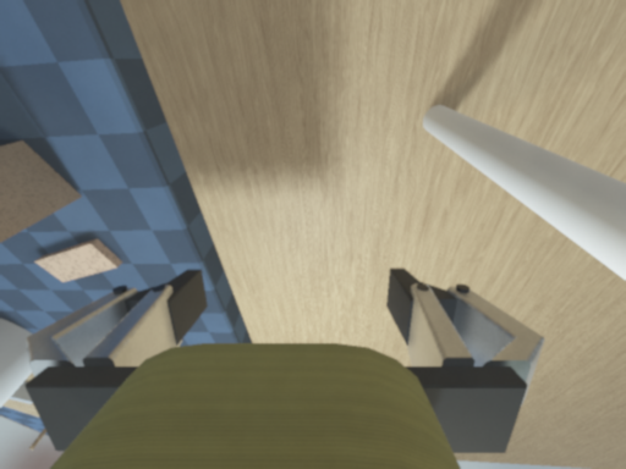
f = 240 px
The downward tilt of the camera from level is 53°.
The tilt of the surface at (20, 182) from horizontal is 90°.
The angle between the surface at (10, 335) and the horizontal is 85°.
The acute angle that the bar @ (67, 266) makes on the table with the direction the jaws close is 19°.
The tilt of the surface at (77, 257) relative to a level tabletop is 0°.
